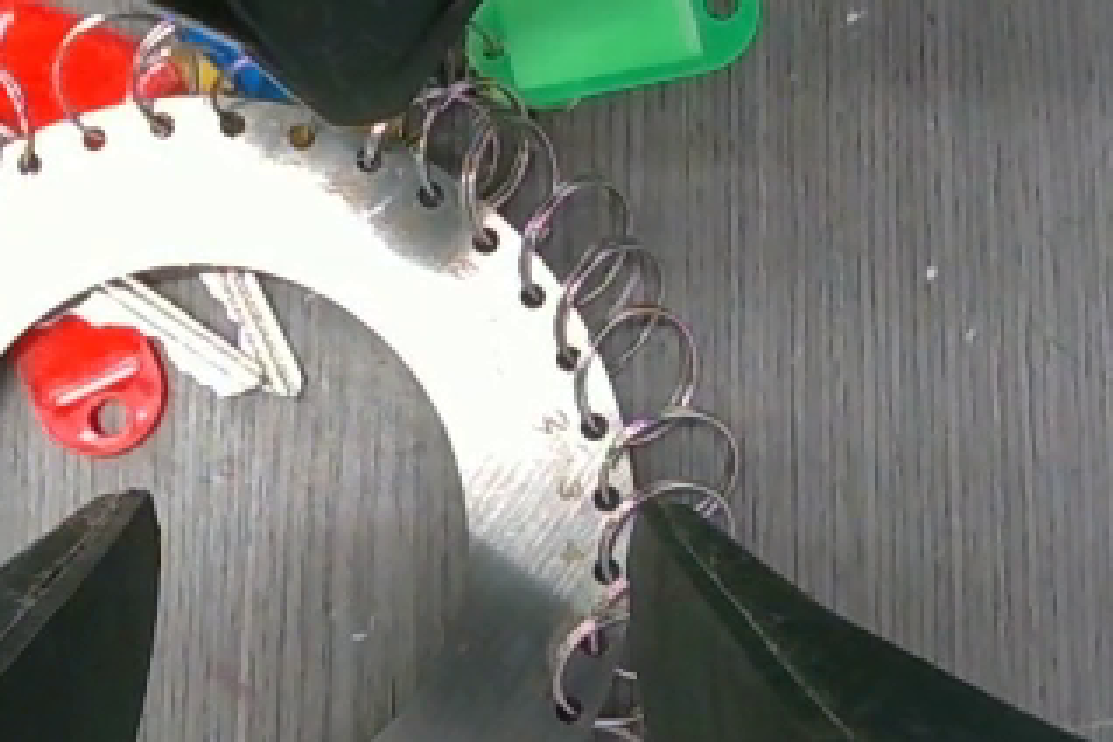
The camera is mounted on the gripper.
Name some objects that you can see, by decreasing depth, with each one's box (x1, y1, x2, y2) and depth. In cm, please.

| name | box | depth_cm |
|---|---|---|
| silver key | [200, 270, 304, 399] | 23.0 |
| silver key | [70, 276, 266, 399] | 22.8 |
| red key tag | [18, 318, 168, 458] | 22.8 |

